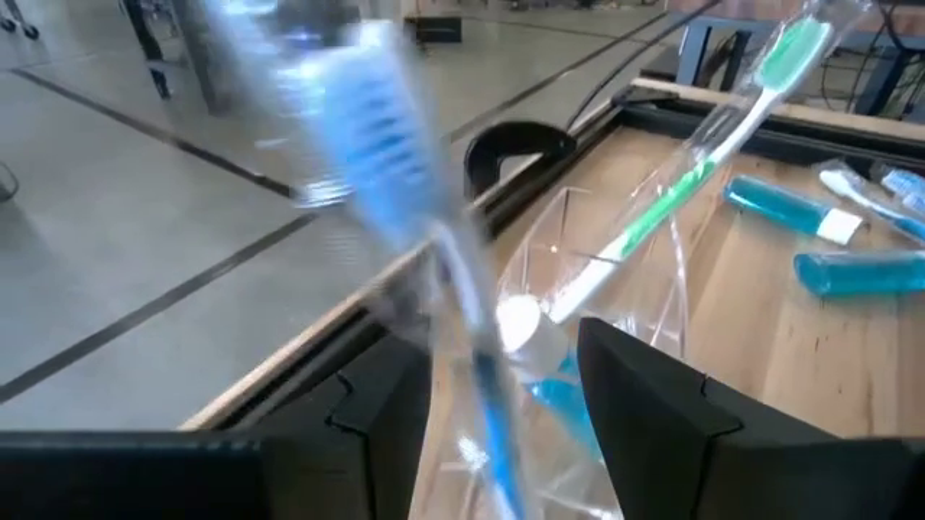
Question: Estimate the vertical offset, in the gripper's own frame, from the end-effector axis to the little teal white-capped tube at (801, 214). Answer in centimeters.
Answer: 2.8cm down

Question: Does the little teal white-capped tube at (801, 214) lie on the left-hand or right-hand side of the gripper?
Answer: right

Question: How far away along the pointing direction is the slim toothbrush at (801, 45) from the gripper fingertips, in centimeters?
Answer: approx. 11.3cm

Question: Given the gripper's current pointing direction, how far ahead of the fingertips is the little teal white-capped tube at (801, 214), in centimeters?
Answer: approx. 24.3cm

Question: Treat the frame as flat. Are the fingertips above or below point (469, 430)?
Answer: above

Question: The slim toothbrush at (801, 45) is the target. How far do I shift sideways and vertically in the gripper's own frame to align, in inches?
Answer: 5.0in right, 3.0in up

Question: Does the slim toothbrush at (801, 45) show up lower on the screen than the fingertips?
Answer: no

